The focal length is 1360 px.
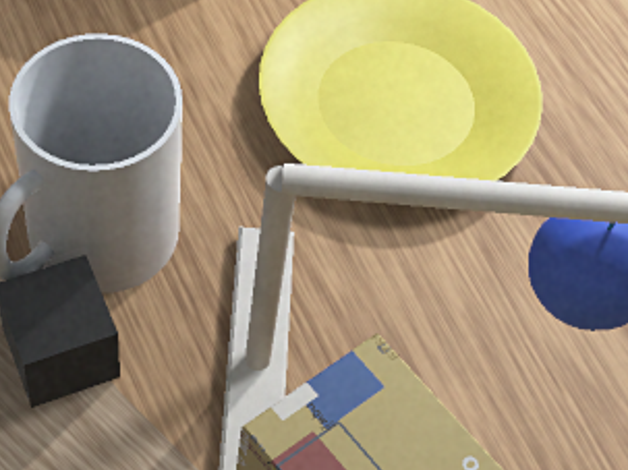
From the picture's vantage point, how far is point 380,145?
78.3 cm

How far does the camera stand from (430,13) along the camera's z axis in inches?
32.62

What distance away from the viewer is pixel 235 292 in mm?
714

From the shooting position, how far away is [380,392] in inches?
18.48

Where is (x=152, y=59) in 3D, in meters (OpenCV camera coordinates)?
(-0.079, -0.087, 0.664)

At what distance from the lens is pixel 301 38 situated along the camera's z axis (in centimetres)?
80.8

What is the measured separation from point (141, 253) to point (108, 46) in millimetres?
109

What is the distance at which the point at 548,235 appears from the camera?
1.939 ft

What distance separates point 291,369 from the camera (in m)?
0.706

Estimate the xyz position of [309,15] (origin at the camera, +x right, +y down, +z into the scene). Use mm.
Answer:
(-2, -132, 814)

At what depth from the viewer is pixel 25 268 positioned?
2.243 ft

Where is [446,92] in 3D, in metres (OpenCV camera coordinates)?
(0.078, -0.085, 0.809)

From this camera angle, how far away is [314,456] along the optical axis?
45.4 cm
